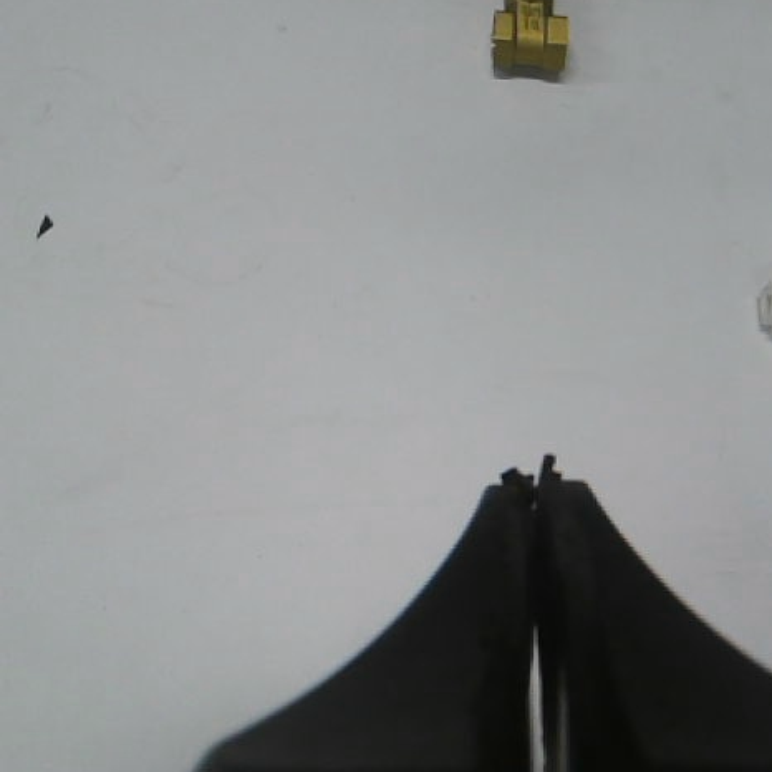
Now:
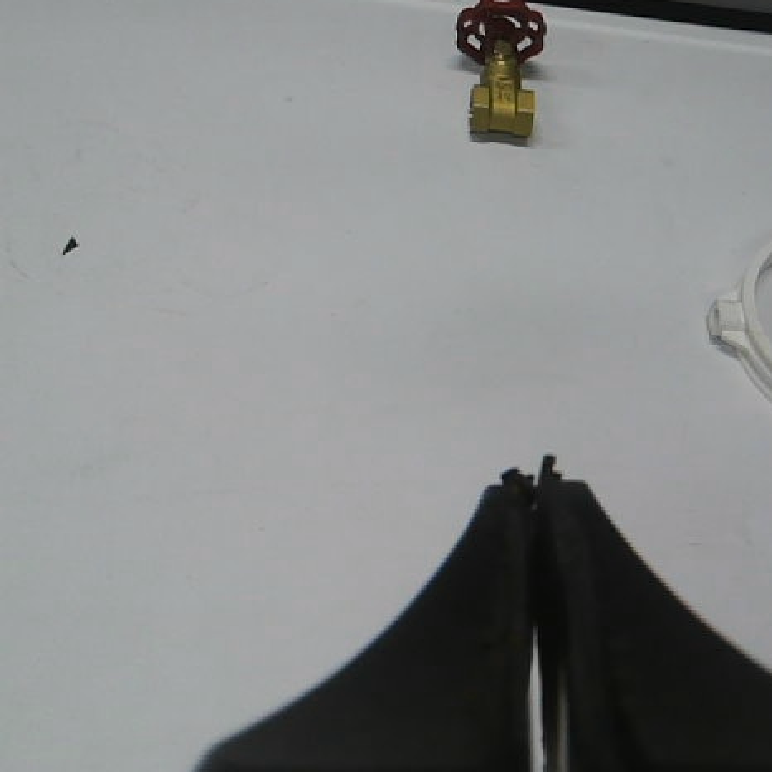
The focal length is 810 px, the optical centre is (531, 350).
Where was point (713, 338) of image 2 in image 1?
[763, 327]
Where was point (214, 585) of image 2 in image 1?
[211, 624]
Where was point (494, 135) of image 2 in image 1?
[520, 69]
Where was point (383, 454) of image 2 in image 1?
[390, 473]
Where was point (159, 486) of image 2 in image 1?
[151, 512]
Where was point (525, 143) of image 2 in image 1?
[557, 78]
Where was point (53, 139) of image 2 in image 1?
[21, 91]
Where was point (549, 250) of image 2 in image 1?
[579, 219]
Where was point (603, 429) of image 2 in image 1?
[632, 440]
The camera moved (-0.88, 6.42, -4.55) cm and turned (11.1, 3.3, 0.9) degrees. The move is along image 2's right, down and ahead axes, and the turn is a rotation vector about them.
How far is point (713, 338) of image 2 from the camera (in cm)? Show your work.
Same point in image 1: (763, 327)
Lens distortion: small
Without the rotation = (763, 327) rotated by (-11.1, -3.3, -0.9) degrees = (717, 481)
Disparity in y = 481 − 338 = 143 px
Pixels from centre = 481 − 350 = 131 px
Depth = (focal length × move down − pixels from centre × move ahead) / disparity = (810 × 6.42 − 131 × (-4.55)) / 143 = (5200.2 − (-596.05)) / 143 = 5796.25 / 143 = 40.5 cm
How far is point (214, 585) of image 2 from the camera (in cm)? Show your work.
Same point in image 1: (211, 624)
Lens distortion: small
Without the rotation = (211, 624) rotated by (-11.1, -3.3, -0.9) degrees = (129, 830)
Disparity in y = 830 − 585 = 245 px
Pixels from centre = 830 − 350 = 480 px
Depth = (focal length × move down − pixels from centre × move ahead) / disparity = (810 × 6.42 − 480 × (-4.55)) / 245 = (5200.2 − (-2184)) / 245 = 7384.2 / 245 = 30.1 cm
